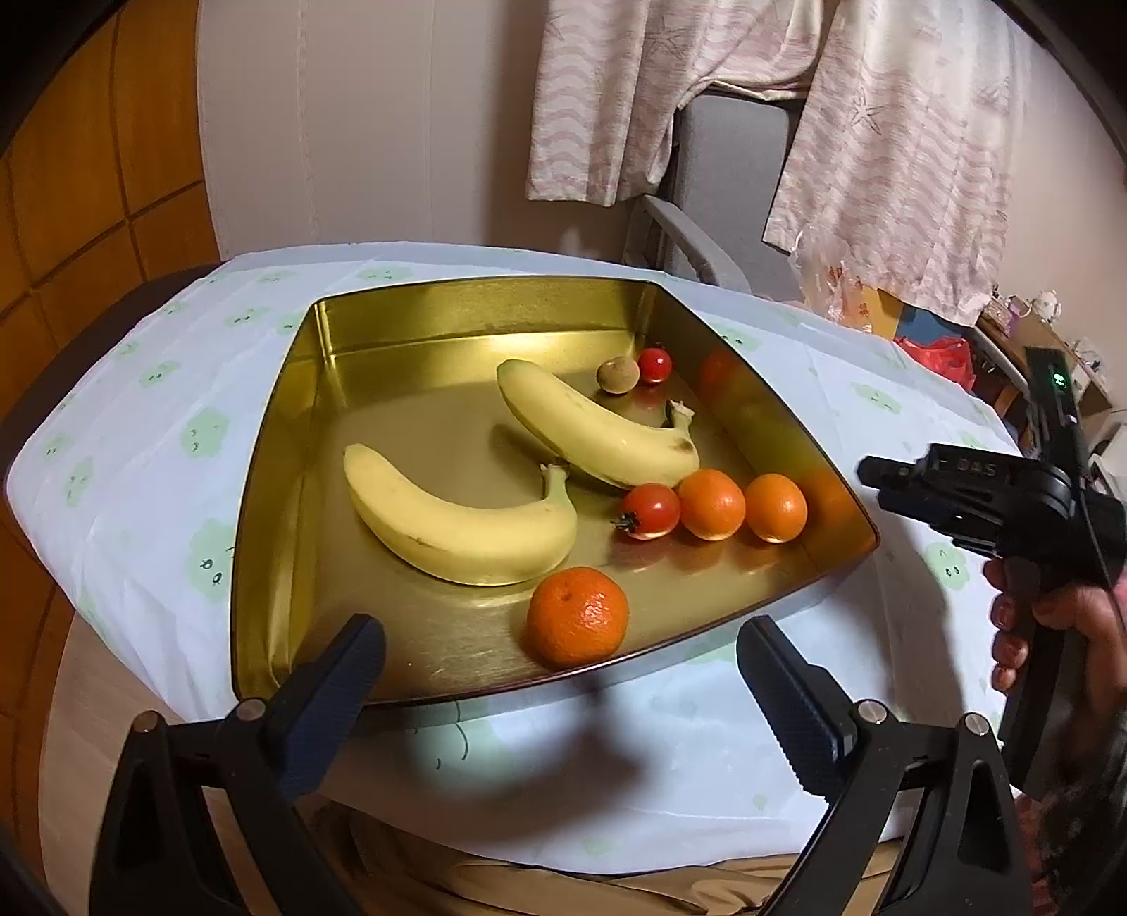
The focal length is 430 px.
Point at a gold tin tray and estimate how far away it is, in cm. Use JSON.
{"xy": [487, 318], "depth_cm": 31.8}
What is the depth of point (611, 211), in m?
1.07
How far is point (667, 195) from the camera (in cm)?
86.0
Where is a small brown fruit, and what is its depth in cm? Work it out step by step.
Position in the image: (618, 375)
Endpoints: (599, 386), (638, 366)
Span in the image = sqrt((638 - 599)^2 + (386 - 366)^2) = 44 px
True span ≈ 3.1 cm
Distance = focal length * true span / span in the image = 430 * 3.1 / 44 = 30.3 cm
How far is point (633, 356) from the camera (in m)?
0.34
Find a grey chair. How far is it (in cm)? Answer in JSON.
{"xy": [712, 184], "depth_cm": 77.3}
